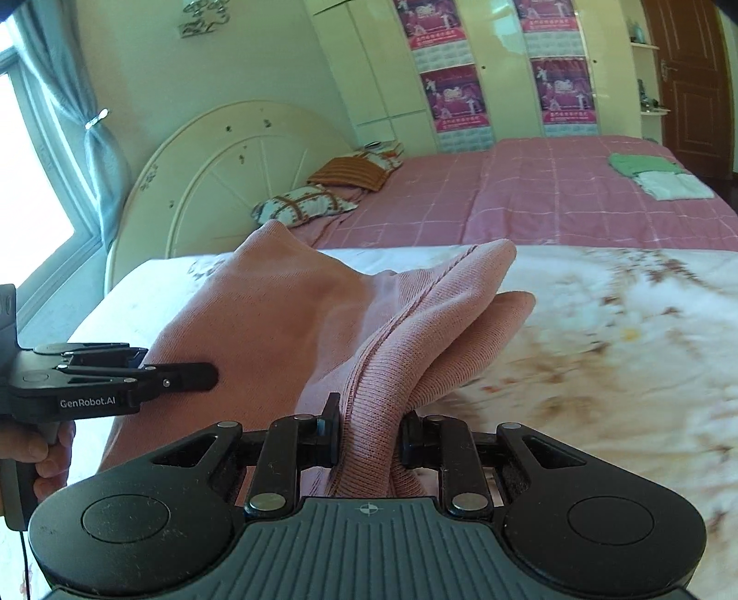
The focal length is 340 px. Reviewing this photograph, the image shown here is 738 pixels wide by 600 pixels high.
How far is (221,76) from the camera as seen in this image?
1233 millimetres

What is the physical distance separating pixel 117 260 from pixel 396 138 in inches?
77.66

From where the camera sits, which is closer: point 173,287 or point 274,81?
point 173,287

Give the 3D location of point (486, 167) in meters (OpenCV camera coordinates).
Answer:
(0.506, -0.664, 1.339)

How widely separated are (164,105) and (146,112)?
0.317ft

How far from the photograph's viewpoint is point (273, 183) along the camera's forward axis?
1550 mm

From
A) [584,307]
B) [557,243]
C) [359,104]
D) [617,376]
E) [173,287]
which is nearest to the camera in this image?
[617,376]

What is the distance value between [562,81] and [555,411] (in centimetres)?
226.3

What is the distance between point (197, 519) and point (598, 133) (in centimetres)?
249.2

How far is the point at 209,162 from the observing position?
3.979 ft

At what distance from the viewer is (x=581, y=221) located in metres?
0.800

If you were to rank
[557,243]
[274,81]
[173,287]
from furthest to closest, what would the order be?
[274,81] → [557,243] → [173,287]

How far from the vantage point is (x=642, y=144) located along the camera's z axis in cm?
109.8

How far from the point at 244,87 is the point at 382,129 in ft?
3.631

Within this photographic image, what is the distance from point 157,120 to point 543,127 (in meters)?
2.135

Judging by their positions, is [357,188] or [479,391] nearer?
[479,391]

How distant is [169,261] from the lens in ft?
2.383

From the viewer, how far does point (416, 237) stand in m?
1.107

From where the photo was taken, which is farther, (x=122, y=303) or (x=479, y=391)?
(x=122, y=303)

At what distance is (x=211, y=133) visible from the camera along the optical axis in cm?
119.7

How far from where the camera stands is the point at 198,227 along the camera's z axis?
3.968 feet

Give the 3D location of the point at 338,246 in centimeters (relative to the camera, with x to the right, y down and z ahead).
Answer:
(-11.3, -26.9, 123.4)

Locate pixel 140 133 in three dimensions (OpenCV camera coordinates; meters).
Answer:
(-0.873, -0.714, 0.961)
